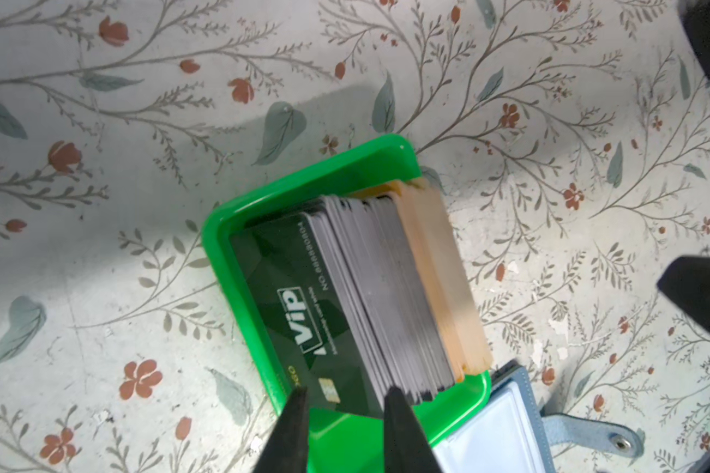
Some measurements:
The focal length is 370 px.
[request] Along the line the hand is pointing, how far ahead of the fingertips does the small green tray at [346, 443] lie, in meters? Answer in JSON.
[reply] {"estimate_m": 0.049}
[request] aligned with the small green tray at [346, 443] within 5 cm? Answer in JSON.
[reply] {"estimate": false}
